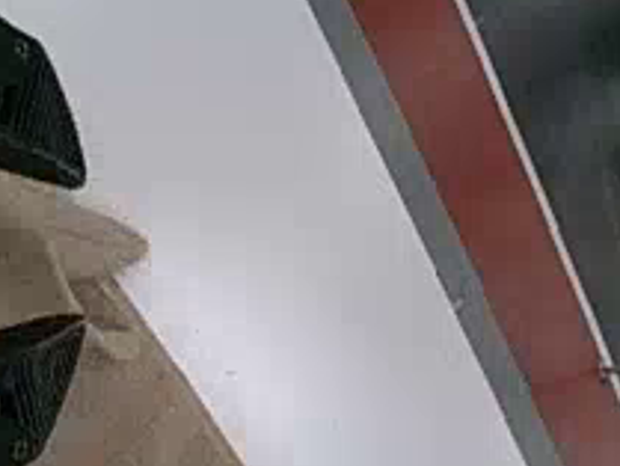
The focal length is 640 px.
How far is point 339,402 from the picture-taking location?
0.464m

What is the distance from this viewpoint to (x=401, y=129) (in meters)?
2.386

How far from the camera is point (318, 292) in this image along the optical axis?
0.469 meters

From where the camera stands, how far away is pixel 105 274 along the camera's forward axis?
1.105 feet

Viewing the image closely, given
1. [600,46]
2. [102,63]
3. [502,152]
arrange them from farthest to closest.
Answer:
[600,46]
[502,152]
[102,63]

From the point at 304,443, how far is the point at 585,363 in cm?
315.4

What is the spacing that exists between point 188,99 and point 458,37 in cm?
269.0

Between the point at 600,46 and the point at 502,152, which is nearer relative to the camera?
the point at 502,152

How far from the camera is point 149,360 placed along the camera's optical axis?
34.3cm

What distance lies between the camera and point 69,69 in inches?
13.78

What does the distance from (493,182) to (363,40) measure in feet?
3.133

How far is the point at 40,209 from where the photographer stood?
31.1 cm

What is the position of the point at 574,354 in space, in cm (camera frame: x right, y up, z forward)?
(128.4, -59.5, 311.6)

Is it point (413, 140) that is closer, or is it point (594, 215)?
point (413, 140)

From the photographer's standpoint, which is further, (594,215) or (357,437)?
(594,215)

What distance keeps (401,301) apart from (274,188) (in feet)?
0.539

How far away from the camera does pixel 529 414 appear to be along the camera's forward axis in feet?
8.746

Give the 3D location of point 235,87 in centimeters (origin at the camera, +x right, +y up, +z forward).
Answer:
(-5.1, 10.0, 44.5)

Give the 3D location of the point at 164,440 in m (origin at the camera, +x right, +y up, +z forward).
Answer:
(-0.077, -0.111, 0.338)

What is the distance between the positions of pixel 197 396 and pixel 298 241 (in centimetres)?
14.3

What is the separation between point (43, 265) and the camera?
0.307 metres

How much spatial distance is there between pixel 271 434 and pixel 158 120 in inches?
8.26

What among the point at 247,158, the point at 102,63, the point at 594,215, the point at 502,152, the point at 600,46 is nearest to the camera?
the point at 102,63
